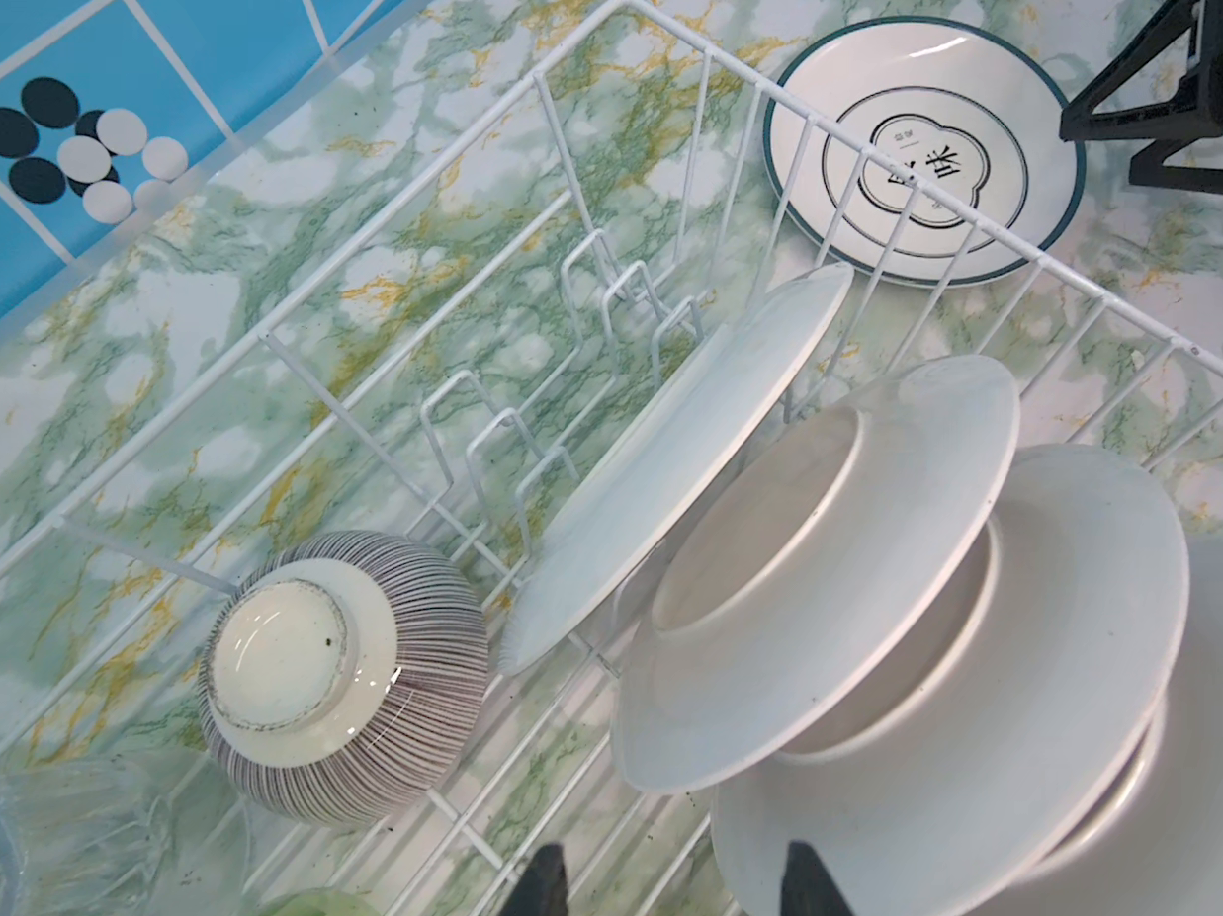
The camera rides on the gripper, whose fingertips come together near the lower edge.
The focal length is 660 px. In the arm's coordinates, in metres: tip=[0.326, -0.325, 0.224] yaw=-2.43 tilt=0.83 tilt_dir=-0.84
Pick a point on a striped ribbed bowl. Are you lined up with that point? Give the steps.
Striped ribbed bowl: at (337, 676)
Going straight down, the gripper lands at: (672, 805)
Error right in the picture ≈ -0.114 m
Error up in the picture ≈ 0.042 m
Picture right, in the arm's axes = (cos(yaw), sin(yaw)) = (cos(-2.43), sin(-2.43)) = (-0.757, -0.653)
Picture up, in the arm's axes = (-sin(yaw), cos(yaw)) = (0.653, -0.757)
Move = error right * picture right + error up * picture up = -0.114 * (-0.757, -0.653) + 0.042 * (0.653, -0.757) = (0.114, 0.043) m
Goal = tip + move = (0.326, -0.325) + (0.114, 0.043) = (0.440, -0.282) m
Distance to move = sqrt(0.114^2 + 0.043^2) = 0.122 m
Lined up (within 0.02 m)? 0.122 >= 0.02, so no
